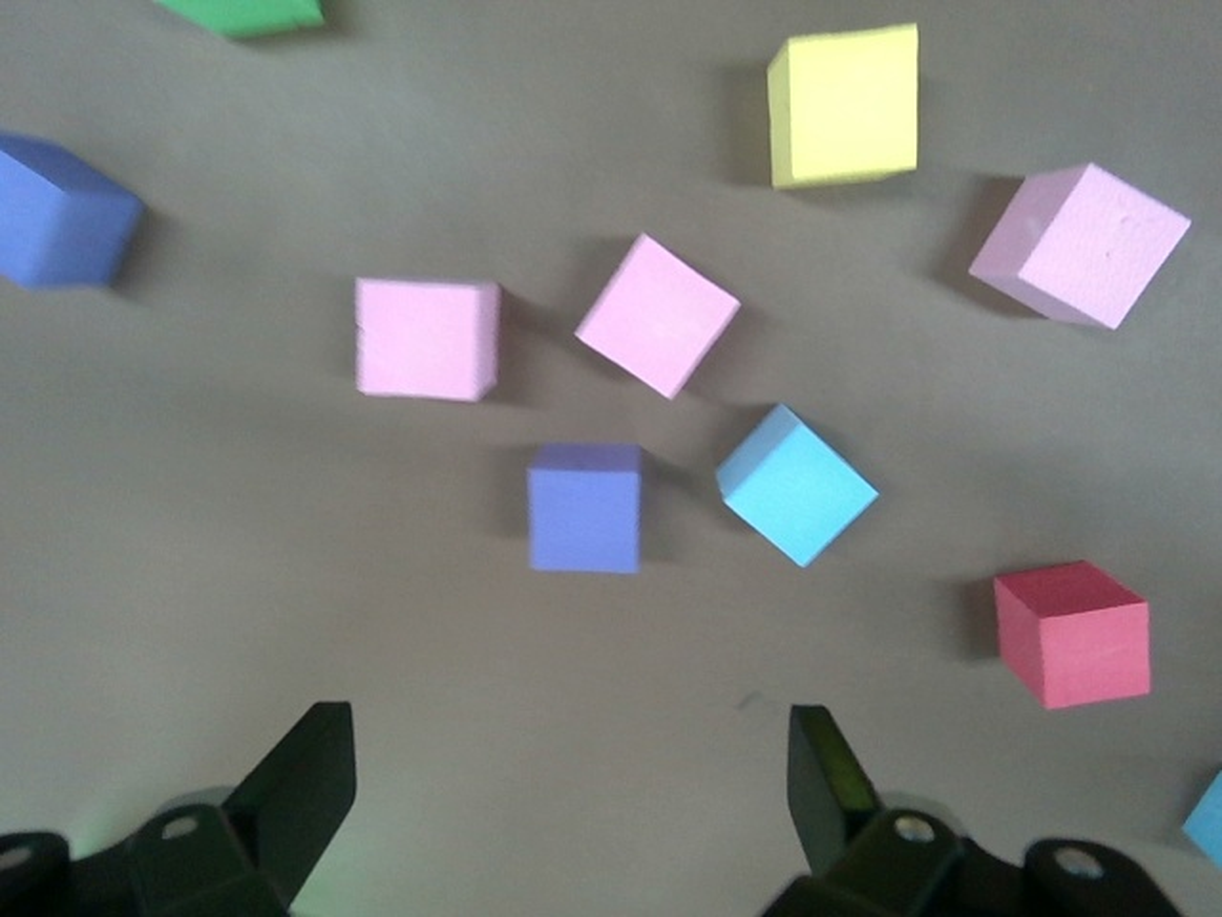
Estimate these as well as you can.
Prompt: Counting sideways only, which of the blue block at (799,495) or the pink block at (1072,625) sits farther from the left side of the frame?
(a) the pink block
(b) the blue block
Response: a

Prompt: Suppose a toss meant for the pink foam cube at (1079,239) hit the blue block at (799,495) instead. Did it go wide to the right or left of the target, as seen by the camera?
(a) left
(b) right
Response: a

